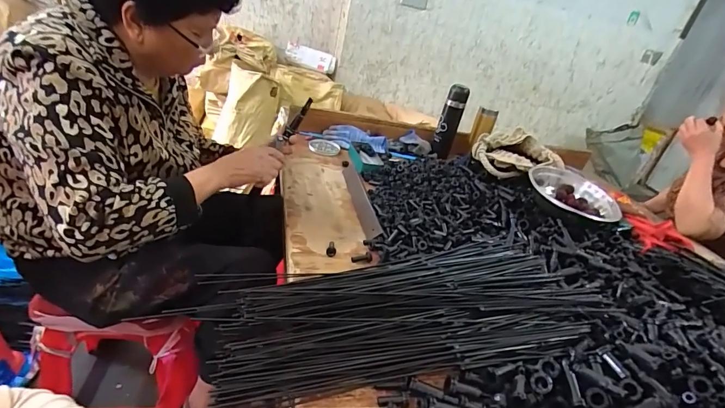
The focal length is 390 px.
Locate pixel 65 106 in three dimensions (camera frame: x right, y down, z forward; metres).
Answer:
(-0.421, -0.138, 0.548)

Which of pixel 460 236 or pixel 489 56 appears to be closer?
pixel 460 236

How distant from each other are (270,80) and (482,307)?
67.27 inches

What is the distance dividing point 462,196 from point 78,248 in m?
0.754

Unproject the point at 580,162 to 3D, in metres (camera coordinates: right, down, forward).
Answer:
(0.794, -0.152, 1.407)

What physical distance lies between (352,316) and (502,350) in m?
0.215

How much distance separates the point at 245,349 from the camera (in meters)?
0.500

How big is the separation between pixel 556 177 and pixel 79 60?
1.016m

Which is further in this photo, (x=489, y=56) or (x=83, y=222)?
(x=489, y=56)

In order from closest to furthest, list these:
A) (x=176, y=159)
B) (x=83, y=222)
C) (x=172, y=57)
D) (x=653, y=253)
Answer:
(x=83, y=222) → (x=172, y=57) → (x=176, y=159) → (x=653, y=253)

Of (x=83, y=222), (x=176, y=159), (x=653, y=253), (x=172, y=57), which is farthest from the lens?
(x=653, y=253)

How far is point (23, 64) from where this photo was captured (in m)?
0.544

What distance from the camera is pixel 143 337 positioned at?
870 mm

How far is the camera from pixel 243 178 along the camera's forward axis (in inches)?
28.01

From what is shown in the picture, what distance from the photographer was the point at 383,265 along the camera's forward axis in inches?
26.69

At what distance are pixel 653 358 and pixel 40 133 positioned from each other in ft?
2.889

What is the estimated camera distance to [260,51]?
2.060m

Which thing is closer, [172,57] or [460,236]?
[172,57]

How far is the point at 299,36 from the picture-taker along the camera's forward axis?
8.643ft

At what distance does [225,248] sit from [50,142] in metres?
0.341

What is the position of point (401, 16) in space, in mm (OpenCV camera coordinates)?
(260, -1237, 2543)

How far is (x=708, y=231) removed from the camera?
106.5 centimetres

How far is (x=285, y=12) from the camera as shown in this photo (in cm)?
248.5
